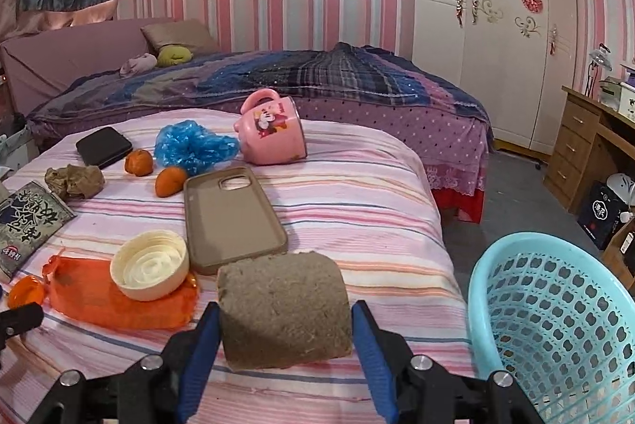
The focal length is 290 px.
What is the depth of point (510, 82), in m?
1.57
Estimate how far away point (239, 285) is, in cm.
12.4
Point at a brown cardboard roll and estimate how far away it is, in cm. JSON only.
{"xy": [285, 309], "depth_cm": 11.9}
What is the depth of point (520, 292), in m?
0.24
